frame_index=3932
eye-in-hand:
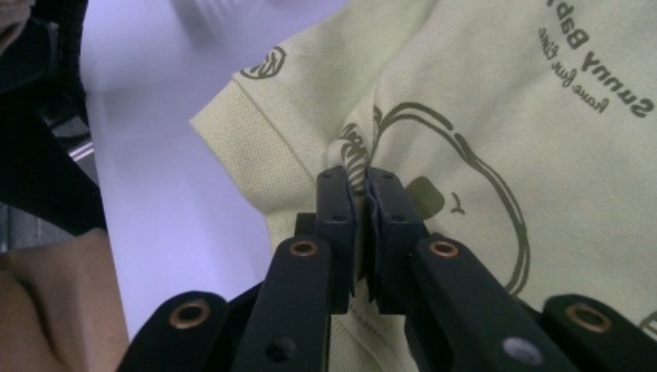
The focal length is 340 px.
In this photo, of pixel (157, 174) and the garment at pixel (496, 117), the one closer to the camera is the garment at pixel (496, 117).
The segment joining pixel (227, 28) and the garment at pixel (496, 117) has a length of 18.8 centimetres.
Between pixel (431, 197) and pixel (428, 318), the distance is 8.5 centimetres.
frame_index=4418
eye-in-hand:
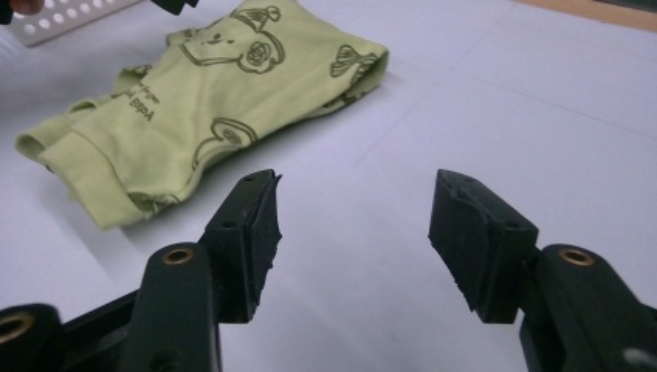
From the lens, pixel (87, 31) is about 35.4 centimetres away.
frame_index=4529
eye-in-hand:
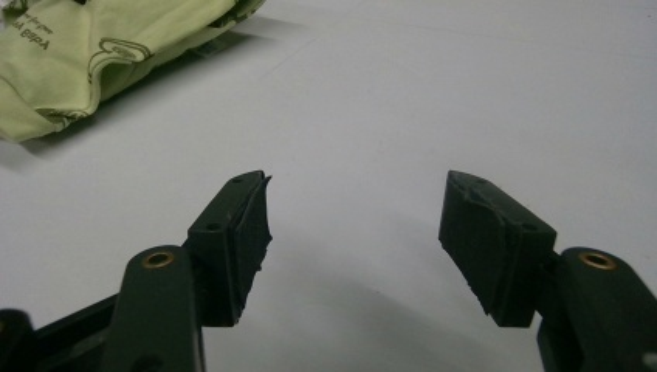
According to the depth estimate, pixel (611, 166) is 16.2 centimetres from the camera.
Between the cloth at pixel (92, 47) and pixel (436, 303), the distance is 26.2 centimetres.
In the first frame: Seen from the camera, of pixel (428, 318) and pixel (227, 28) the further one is pixel (227, 28).
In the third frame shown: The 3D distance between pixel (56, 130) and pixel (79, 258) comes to 9.7 centimetres.
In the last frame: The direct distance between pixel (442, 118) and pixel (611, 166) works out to 8.5 centimetres.
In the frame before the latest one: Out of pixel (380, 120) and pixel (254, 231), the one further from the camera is pixel (380, 120).
